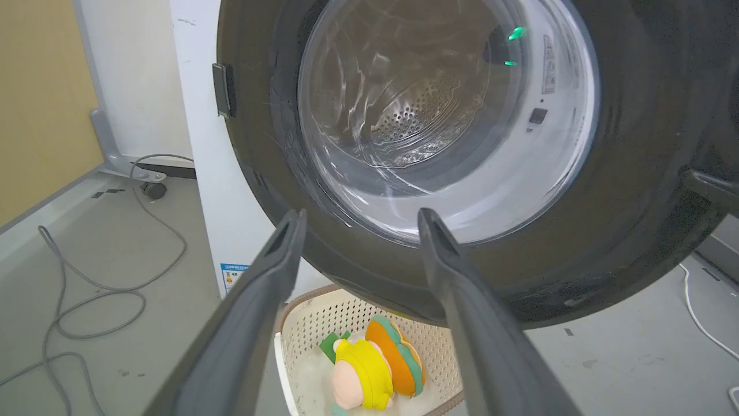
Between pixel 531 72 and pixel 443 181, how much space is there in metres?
0.207

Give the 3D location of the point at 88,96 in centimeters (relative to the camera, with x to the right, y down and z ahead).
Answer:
(-83.8, -31.6, 80.3)

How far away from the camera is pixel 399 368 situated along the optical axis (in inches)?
19.40

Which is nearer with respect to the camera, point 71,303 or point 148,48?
point 71,303

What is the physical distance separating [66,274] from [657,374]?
1443mm

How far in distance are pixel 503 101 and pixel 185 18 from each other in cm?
44.2

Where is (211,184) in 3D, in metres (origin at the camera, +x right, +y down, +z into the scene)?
(-0.249, -0.027, 0.450)

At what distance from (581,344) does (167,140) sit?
1379 mm

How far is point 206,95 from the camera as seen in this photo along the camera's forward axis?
372 millimetres

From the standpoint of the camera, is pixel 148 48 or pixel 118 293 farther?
pixel 148 48

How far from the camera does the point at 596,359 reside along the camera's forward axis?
0.644 m

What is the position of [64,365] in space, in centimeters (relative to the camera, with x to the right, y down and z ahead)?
(-56.2, 30.5, 48.4)

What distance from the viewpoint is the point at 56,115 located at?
719 mm

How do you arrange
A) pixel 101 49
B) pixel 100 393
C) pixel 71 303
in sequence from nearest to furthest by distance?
pixel 100 393
pixel 71 303
pixel 101 49

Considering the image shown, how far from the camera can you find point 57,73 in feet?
2.292

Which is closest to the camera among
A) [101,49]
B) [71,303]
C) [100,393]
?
[100,393]

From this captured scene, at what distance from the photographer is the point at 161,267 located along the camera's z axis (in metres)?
0.699

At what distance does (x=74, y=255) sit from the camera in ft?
2.278

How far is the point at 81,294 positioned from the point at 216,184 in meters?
0.496

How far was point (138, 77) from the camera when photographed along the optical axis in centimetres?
84.3

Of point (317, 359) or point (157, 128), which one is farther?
point (157, 128)

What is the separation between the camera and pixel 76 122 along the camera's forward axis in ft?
2.565

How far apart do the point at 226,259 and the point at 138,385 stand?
0.265m
